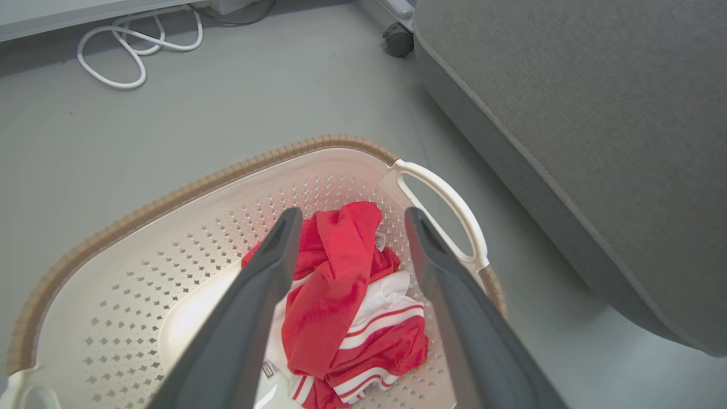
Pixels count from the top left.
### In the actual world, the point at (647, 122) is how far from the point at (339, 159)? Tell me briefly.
Somewhere around 10.7 inches.

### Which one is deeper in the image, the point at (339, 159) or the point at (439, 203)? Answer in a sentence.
I think the point at (439, 203).

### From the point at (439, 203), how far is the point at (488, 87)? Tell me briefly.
Around 7.0 inches.

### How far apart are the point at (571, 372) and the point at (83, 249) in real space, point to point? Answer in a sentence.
I'd say 20.6 inches.

